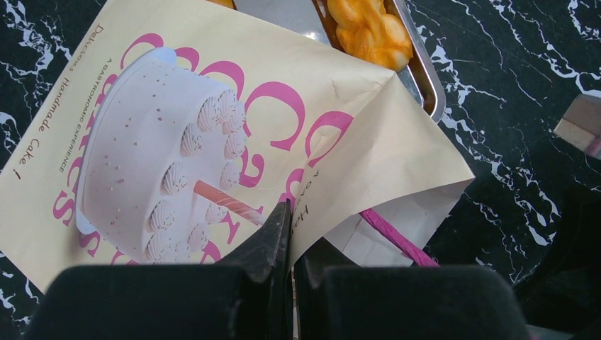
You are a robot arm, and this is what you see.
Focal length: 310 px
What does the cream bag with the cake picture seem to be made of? It seems to be made of paper.
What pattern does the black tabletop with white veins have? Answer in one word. marble
Depth of the cream paper seen at (213, 128) from the viewer? Approx. 15.2 centimeters.
please estimate depth for the braided loaf seen at (368, 28) Approx. 30.6 centimeters.
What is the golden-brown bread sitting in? in a metal tray
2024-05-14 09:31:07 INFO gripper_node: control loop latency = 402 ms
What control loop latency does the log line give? The control loop latency is 402 ms.
Where along the depth axis is the spot at (221, 205), counting from the camera? Approx. 15.0 centimeters.
Let me know the depth of the spot at (425, 130). Approx. 11.1 centimeters.
